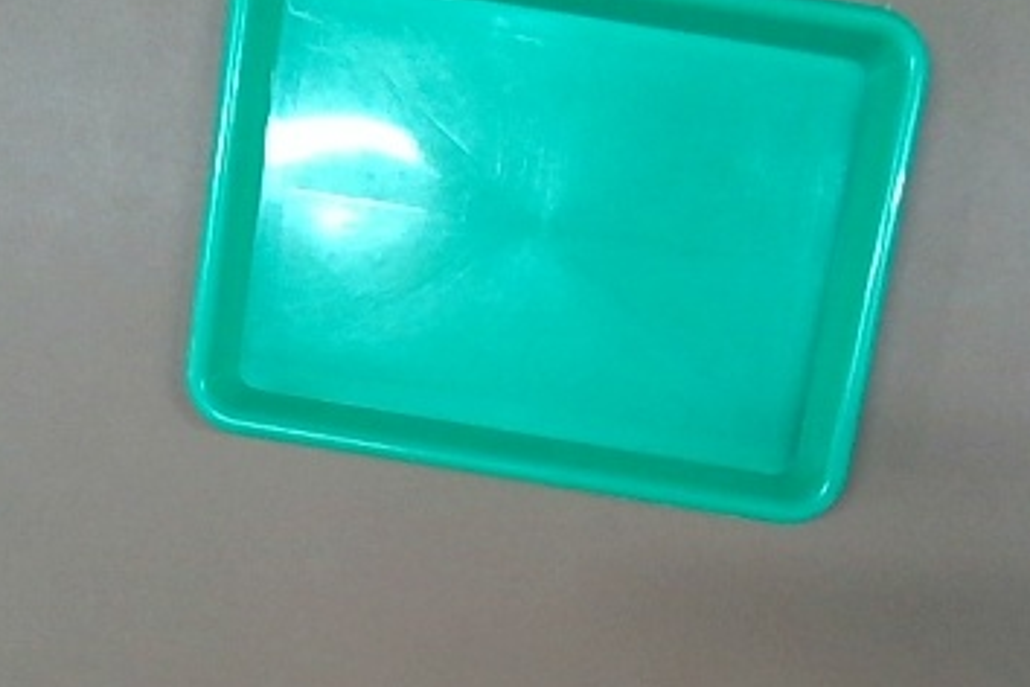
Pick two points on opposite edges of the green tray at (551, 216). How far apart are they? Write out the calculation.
Physical span ≈ 33.6 cm
Opposite edges: (214, 169), (886, 273)
Span in pixels = √((886 − 214)² + (273 − 169)²) = 680 px
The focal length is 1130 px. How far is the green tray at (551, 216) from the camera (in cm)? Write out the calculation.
Distance from the camera = focal length × physical span ÷ span in pixels = 1130 × 33.6 ÷ 680 = 55.8 cm
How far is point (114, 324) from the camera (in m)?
0.593
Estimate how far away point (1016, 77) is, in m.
0.558
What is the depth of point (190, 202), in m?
0.582
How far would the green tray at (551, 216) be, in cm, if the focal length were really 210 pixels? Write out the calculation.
Distance from the camera = focal length × physical span ÷ span in pixels = 210 × 33.6 ÷ 680 = 10.4 cm
